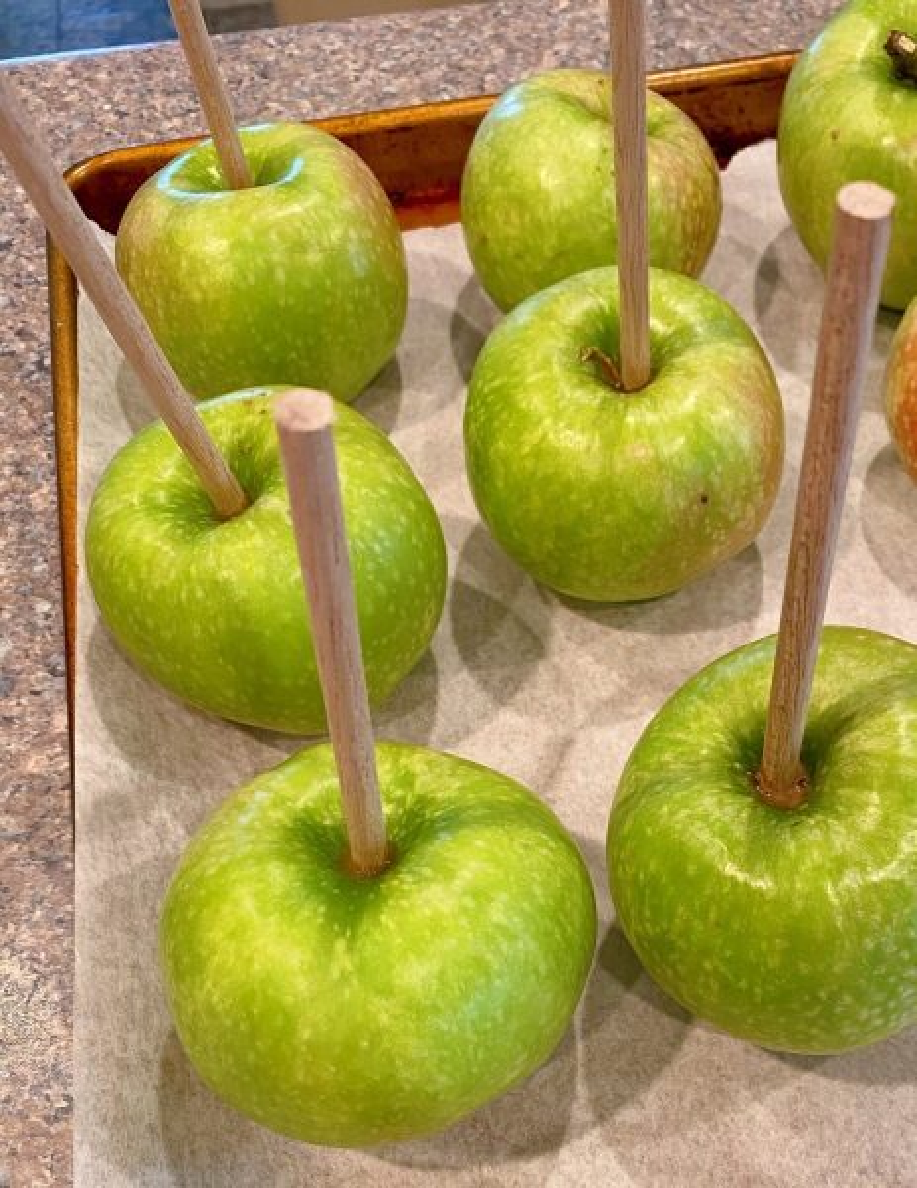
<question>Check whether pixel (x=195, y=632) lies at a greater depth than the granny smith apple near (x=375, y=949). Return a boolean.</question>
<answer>true</answer>
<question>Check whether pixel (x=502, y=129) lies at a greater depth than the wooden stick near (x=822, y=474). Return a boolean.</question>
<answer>true</answer>
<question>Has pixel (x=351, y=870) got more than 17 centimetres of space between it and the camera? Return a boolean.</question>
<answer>true</answer>
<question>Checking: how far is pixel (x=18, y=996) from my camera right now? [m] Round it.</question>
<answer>0.44 metres</answer>
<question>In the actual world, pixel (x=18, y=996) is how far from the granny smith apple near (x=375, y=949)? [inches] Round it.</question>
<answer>4 inches</answer>
